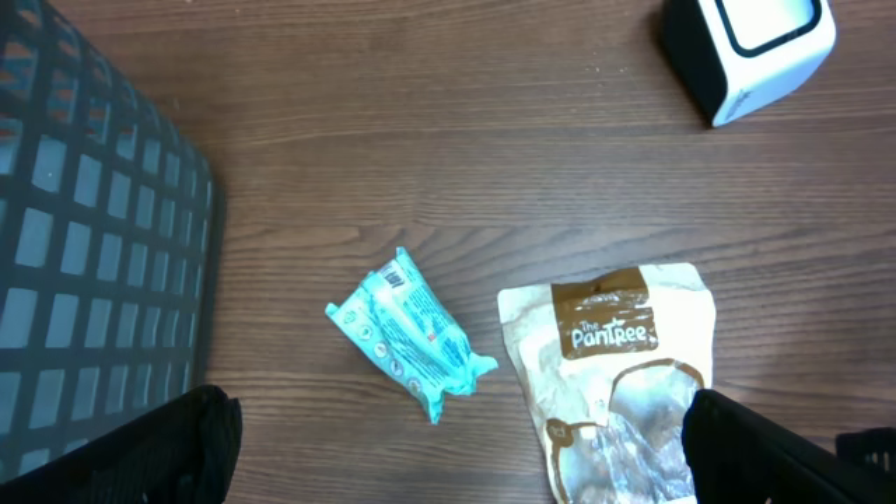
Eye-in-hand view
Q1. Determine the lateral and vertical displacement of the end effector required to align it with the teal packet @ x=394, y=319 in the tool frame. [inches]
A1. Left 1.6 inches; down 4.8 inches

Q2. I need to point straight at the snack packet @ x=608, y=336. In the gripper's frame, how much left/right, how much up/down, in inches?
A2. Right 4.6 inches; down 5.0 inches

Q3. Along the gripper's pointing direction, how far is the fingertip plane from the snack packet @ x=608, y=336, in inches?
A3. Around 7.8 inches

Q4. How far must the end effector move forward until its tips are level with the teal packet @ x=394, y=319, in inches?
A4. Around 8.4 inches

